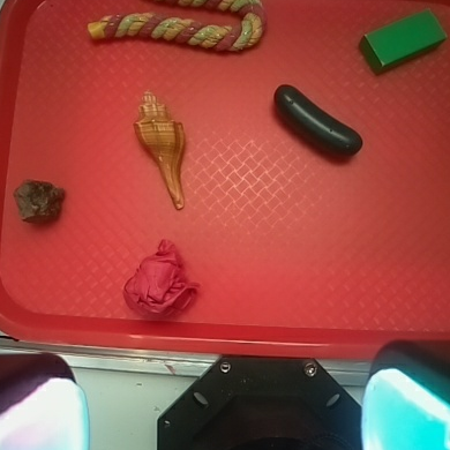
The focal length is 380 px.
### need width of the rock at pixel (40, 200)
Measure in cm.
3.5 cm

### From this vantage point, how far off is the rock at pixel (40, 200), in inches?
10.7 in

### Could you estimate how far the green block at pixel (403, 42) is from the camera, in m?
0.289 m

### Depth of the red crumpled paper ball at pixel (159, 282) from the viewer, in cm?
24.9 cm

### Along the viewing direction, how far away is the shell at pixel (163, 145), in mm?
276 mm

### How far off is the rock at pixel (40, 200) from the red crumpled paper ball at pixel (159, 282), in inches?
4.3 in

